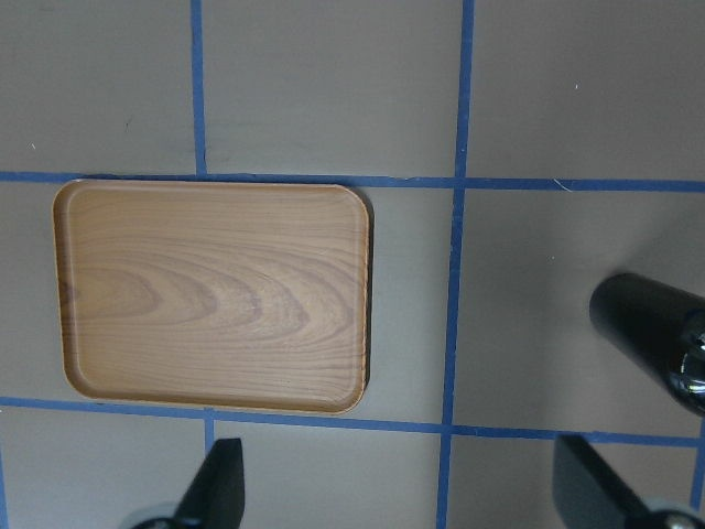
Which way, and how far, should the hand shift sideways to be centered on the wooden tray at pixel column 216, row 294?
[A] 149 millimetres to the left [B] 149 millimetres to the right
[A]

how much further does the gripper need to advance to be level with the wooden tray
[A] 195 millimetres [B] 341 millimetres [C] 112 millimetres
[B]

